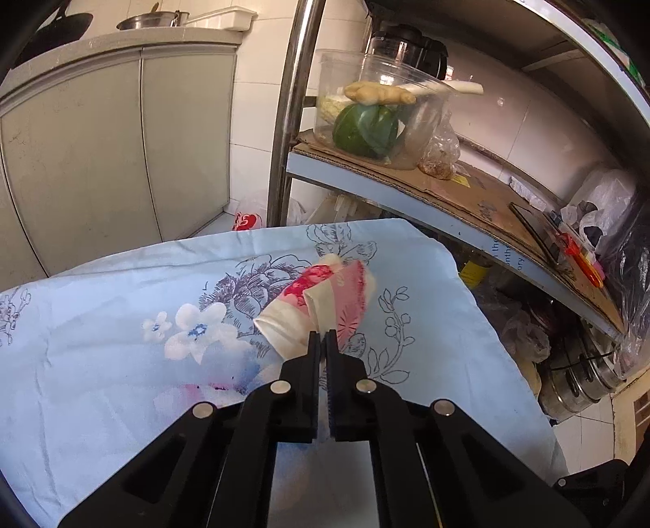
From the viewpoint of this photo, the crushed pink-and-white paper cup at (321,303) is 12.7 centimeters away.
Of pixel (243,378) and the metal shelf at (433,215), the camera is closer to pixel (243,378).
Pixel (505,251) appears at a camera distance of 30.6 centimeters.
